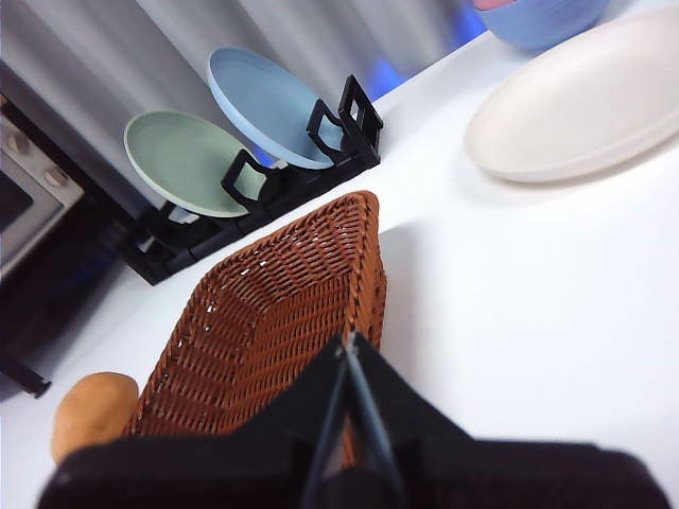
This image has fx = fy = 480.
Q: If the gripper has to get closer to the cream plate @ (x=573, y=101), which way should it move vertically in the image, down or up?
A: Up.
Q: State whether the gripper appears to the left or right of the cream plate @ (x=573, y=101) in the photo.
A: Left.
Q: Quick one: left or right to back the gripper off from the potato @ (x=93, y=415)?
A: Right.
Q: Should the gripper move down or up in the image if it needs to close in on the potato @ (x=93, y=415)?
A: Down.
Q: Suppose the gripper extends 10 cm forward. Do the fingertips end up beyond the point level with the potato @ (x=93, y=415)?
A: No.
Q: Is 25 cm of forward travel enough to carry the fingertips beyond the point where they line up with the cream plate @ (x=573, y=101)?
A: No.
